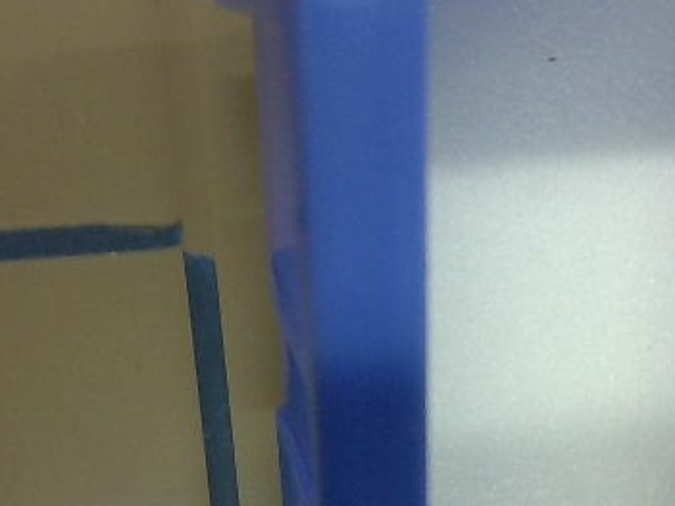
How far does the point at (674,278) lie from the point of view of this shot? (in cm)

Around 30.3 cm.

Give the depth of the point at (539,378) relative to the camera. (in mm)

It's 307 mm away.

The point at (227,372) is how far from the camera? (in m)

That's 0.297 m.

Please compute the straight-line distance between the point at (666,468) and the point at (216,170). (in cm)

Around 19.2 cm, point to point.

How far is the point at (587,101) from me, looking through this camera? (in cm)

Close to 28.5 cm.

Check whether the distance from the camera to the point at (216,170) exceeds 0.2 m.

yep

